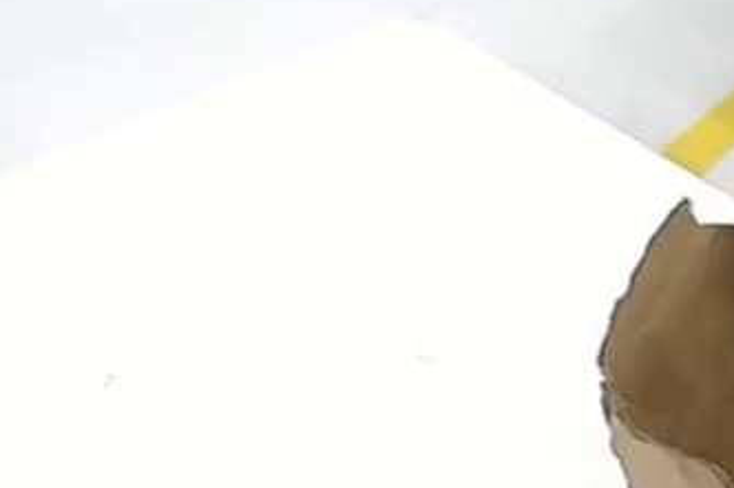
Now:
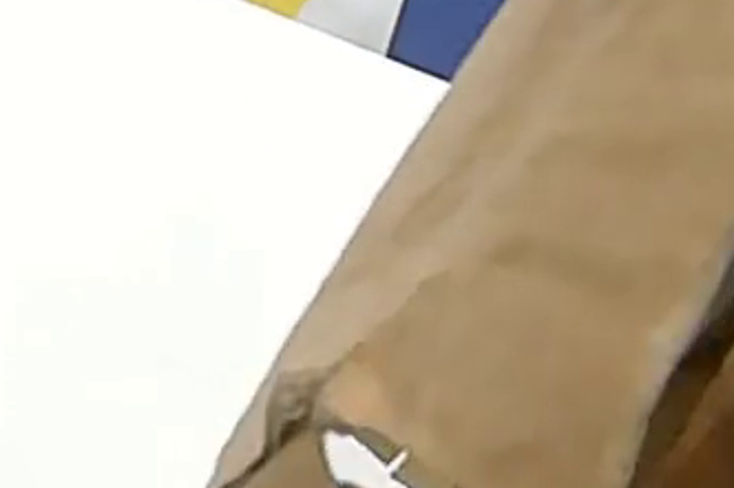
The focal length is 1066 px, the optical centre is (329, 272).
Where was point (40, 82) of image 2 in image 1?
[508, 198]
